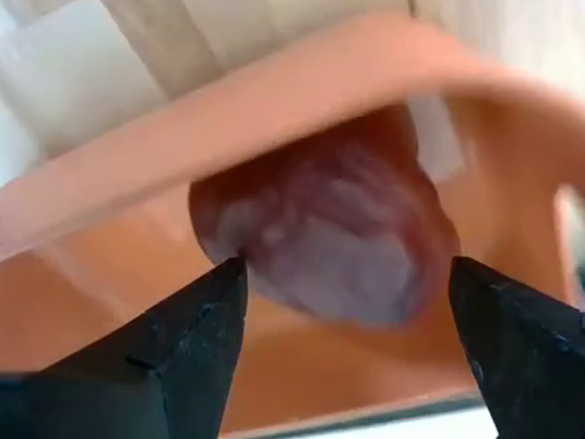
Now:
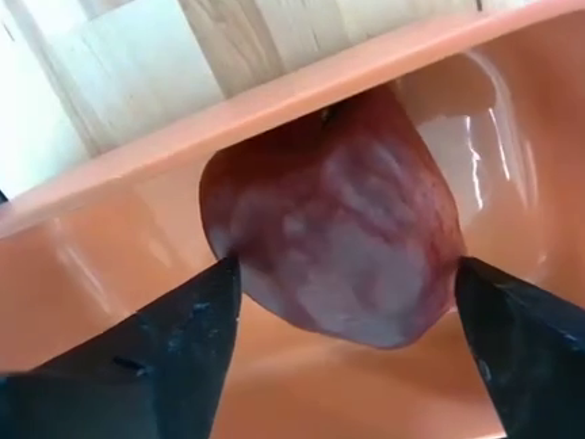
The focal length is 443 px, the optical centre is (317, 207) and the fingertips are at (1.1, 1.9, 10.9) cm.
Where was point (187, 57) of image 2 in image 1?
[123, 59]
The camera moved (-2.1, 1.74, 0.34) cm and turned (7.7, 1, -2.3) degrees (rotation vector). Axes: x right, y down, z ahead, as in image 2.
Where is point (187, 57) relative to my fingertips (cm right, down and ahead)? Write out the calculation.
Same point in image 1: (123, 59)
Lens distortion: small
Corrected for the turn = (123, 59) rotated by (-7.7, -1, 2.3) degrees = (126, 114)
Parallax in x = 126 - 187 = -61 px
Pixels from centre = 126 - 317 = -191 px
Depth = (focal length · move right - pixels from centre · move ahead) / parallax = (443 · (-2.1) - (-191) · 0.34) / (-61) = (-930.3 - (-64.94)) / (-61) = -865.36 / (-61) = 14.2 cm
Right of the camera = (x - centre x) · depth / focal length = (187 - 317) · 14.2 / 443 = -4.2 cm
Down from the camera = (y - centre y) · depth / focal length = (57 - 207) · 14.2 / 443 = -4.8 cm
Offset = (right, down, depth) - fingertips = (-4.2, -4.8, 14.2) - (1.1, 1.9, 10.9) = (-5.3, -6.7, 3.3) cm
If I closed now, would that point be between the fingertips? no
